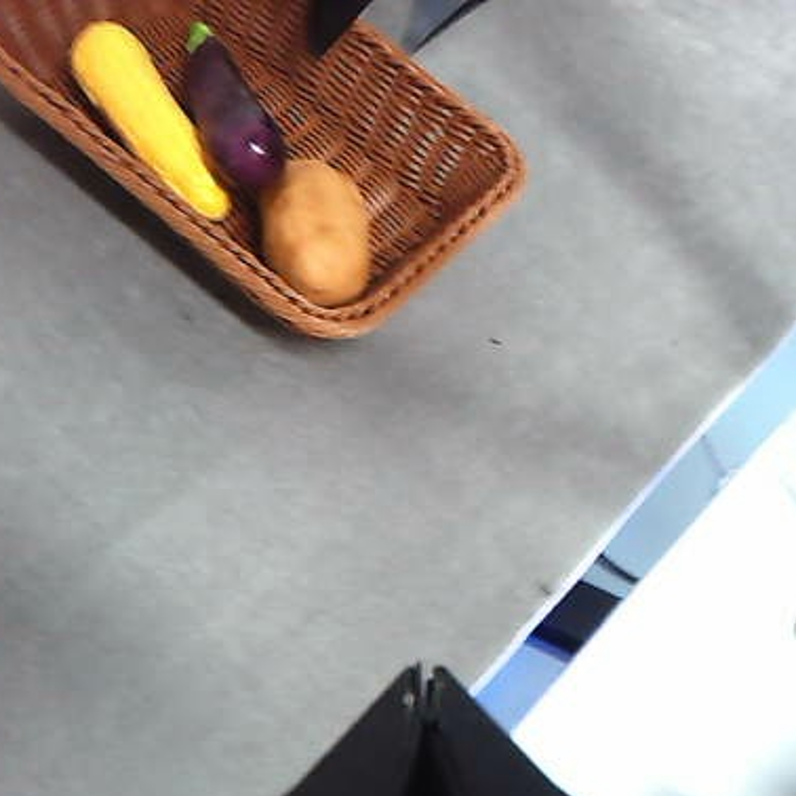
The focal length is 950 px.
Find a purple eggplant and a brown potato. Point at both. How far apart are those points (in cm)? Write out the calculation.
Purple eggplant: pixel (234, 118), depth ≈ 51.7 cm
Brown potato: pixel (316, 232), depth ≈ 51.3 cm
Gap across the image ≈ 7.6 cm
Depth gap = 51.7 − 51.3 = 0.4 cm
Distance = √(gap across the image² + depth gap²) = √(7.6² + 0.4²) = 7.6 cm
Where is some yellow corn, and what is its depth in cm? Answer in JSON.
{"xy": [150, 114], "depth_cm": 52.2}
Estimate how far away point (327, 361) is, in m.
0.548
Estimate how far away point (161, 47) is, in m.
0.609
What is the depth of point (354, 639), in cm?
48.1
